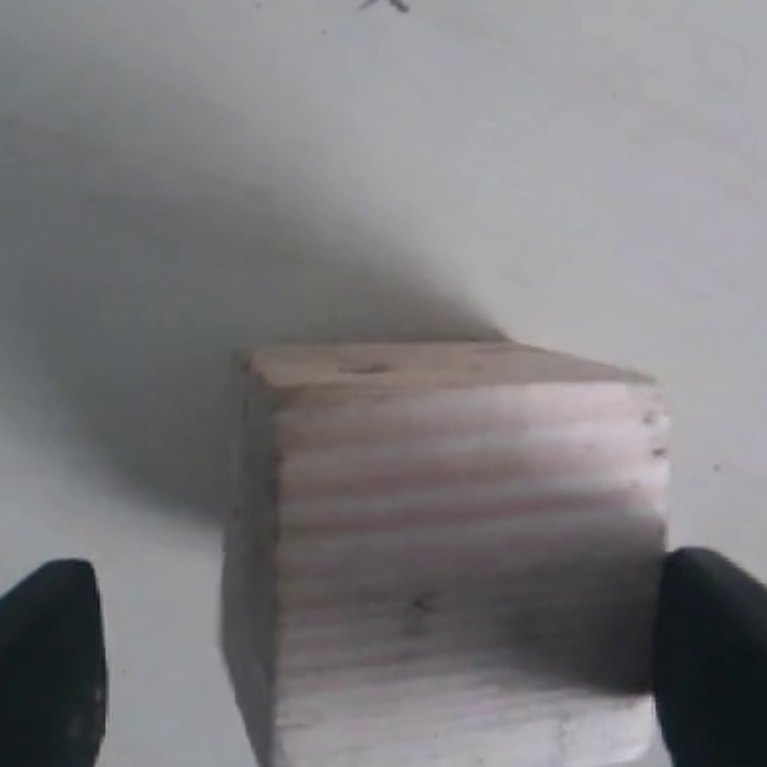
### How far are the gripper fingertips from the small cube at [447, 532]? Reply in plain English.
approx 19 mm

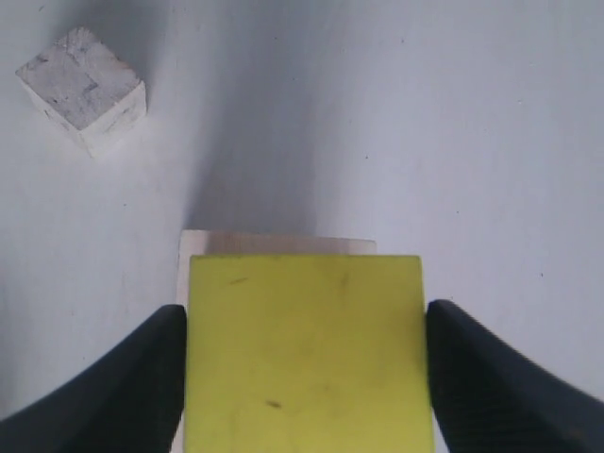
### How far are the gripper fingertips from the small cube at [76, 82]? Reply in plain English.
approx 172 mm

